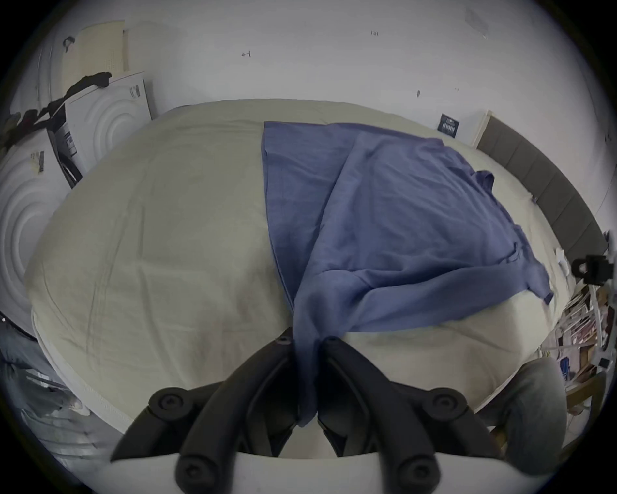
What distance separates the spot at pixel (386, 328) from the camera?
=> Roughly 13.5 cm
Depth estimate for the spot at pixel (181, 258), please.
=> Roughly 15.9 cm
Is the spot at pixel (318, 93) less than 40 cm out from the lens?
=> No
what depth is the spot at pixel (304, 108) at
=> Roughly 54.0 cm
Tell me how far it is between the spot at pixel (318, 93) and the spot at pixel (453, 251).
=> Roughly 102.1 cm
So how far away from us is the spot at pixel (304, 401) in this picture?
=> Roughly 7.9 cm
